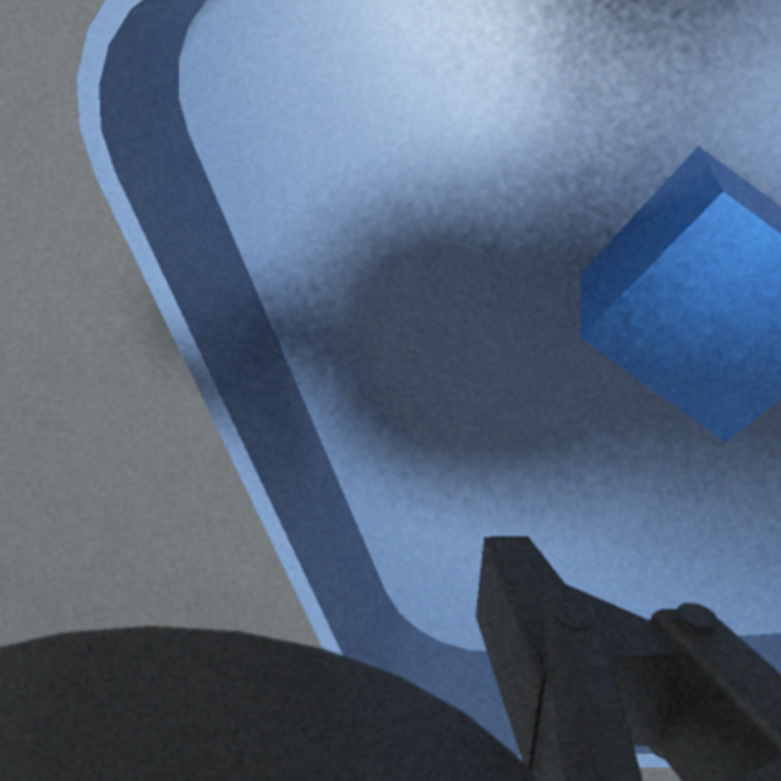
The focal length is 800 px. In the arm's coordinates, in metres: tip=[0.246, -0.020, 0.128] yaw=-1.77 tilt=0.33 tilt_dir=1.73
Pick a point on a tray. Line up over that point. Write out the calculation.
Tray: at (436, 278)
Spot straight below the gripper: (377, 304)
Offset right in the picture ~ 0.014 m
Offset up in the picture ~ 0.010 m
Picture right, in the arm's axes = (cos(yaw), sin(yaw)) = (cos(-1.77), sin(-1.77)) = (-0.198, -0.980)
Picture up, in the arm's axes = (-sin(yaw), cos(yaw)) = (0.980, -0.198)
Move = offset right * picture right + offset up * picture up = 0.014 * (-0.198, -0.980) + 0.010 * (0.980, -0.198) = (0.007, -0.016) m
New position = tip + move = (0.246, -0.020) + (0.007, -0.016) = (0.253, -0.036) m
Length of the move = sqrt(0.007**2 + (-0.016)**2) = 0.017 m
Lined up before moving (within 0.02 m)? 0.017 < 0.02, so yes
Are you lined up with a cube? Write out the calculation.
Cube: at (715, 298)
Spot straight below the gripper: (377, 304)
Offset right in the picture ~ 0.071 m
Offset up in the picture ~ 0.027 m
Picture right, in the arm's axes = (cos(yaw), sin(yaw)) = (cos(-1.77), sin(-1.77)) = (-0.198, -0.980)
Picture up, in the arm's axes = (-sin(yaw), cos(yaw)) = (0.980, -0.198)
Move = offset right * picture right + offset up * picture up = 0.071 * (-0.198, -0.980) + 0.027 * (0.980, -0.198) = (0.012, -0.075) m
New position = tip + move = (0.246, -0.020) + (0.012, -0.075) = (0.258, -0.095) m
Length of the move = sqrt(0.012**2 + (-0.075)**2) = 0.076 m
Lined up (within 0.02 m)? 0.076 >= 0.02, so no
